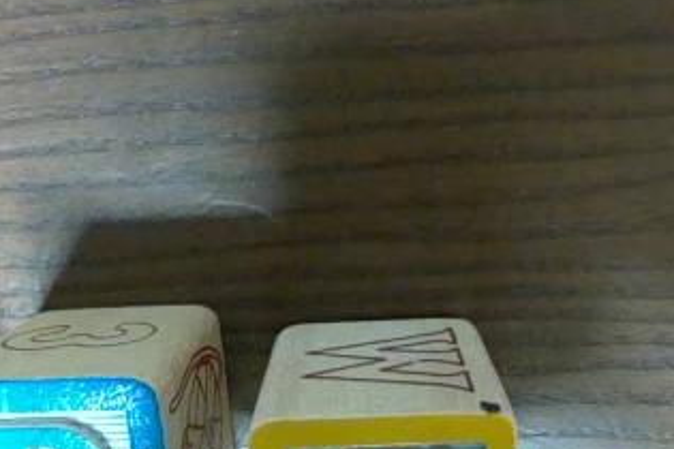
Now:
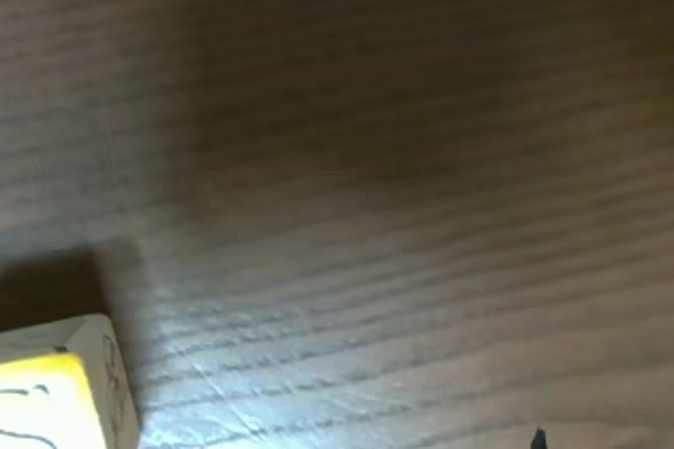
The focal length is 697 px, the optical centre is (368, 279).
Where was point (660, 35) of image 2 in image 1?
out of view
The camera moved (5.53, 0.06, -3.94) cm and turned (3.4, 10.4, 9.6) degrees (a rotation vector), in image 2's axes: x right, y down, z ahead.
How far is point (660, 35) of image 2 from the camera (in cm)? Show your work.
Match in image 1: out of view, so can't triangulate
Depth by eye ≈ 15.8 cm
